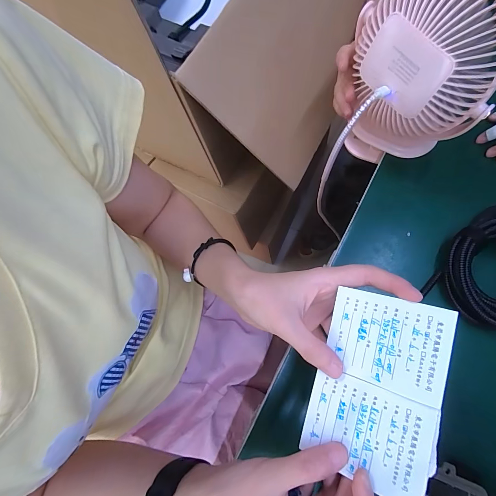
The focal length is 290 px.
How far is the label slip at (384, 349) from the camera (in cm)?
21.2
